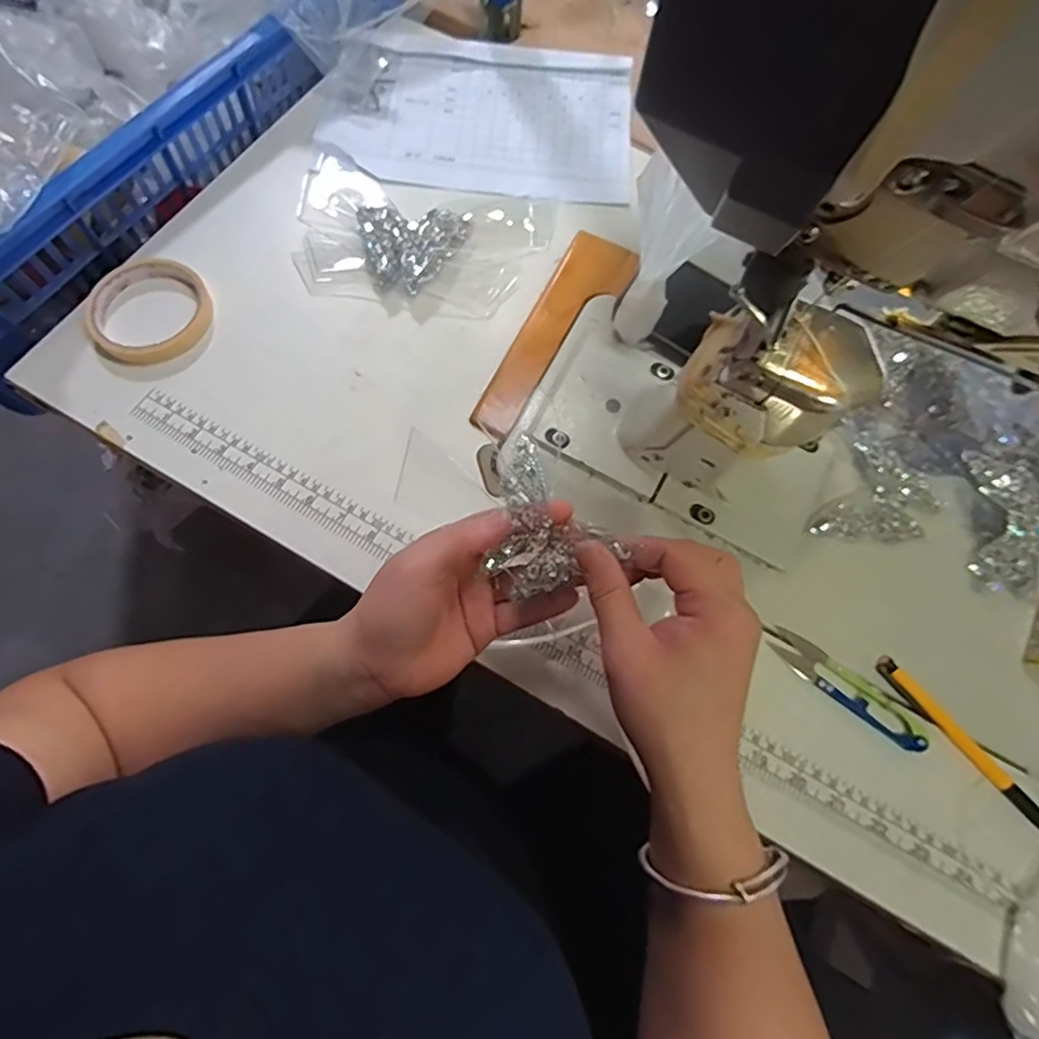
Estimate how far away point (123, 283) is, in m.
0.47
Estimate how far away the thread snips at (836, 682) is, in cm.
39.9
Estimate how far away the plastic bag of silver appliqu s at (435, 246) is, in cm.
51.8
